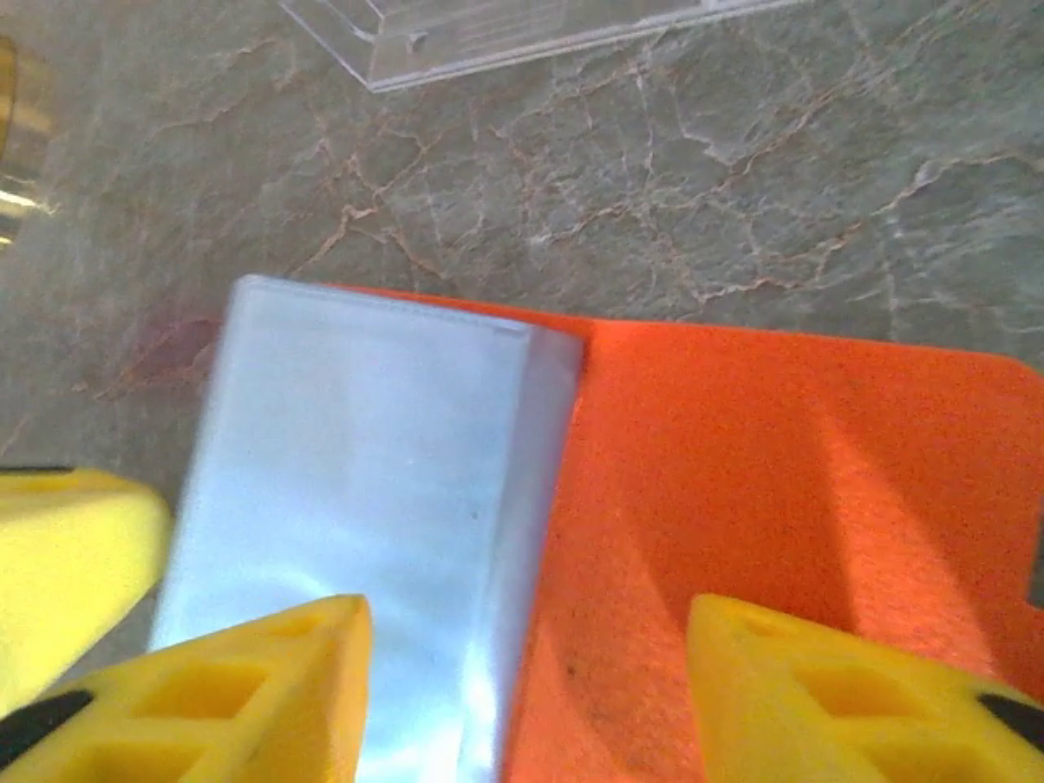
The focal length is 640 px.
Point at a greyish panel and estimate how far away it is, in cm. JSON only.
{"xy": [359, 490], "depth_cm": 10.8}
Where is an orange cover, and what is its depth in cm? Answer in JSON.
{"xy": [783, 490], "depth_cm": 9.5}
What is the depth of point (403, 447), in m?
0.108
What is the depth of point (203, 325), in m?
0.209
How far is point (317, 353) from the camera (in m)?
0.111
